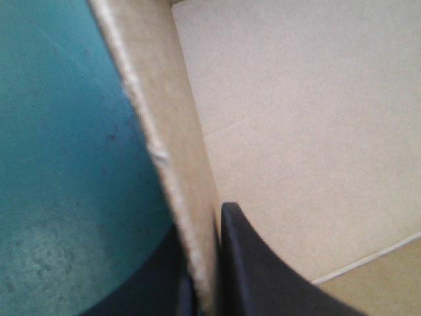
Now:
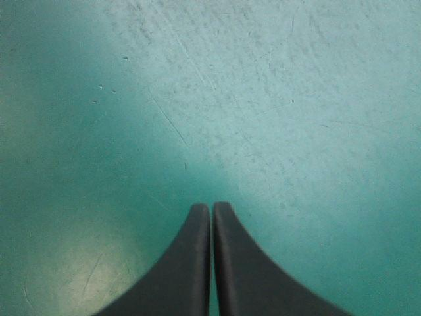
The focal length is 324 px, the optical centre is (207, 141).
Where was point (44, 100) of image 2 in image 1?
out of view
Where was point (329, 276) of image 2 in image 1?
out of view
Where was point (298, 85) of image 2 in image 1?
out of view
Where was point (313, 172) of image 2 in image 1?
out of view
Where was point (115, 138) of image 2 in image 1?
out of view
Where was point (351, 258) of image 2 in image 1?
out of view
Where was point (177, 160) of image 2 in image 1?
out of view
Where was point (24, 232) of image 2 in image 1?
out of view
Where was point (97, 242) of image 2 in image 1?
out of view
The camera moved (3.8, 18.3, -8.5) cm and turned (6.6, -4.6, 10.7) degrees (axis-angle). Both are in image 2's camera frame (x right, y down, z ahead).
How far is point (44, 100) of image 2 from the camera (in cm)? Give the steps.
Same point in image 1: out of view, so can't triangulate
Estimated depth ≈ 26.1 cm
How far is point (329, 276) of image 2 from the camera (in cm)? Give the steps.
Same point in image 1: out of view, so can't triangulate
Estimated depth ≈ 24.2 cm
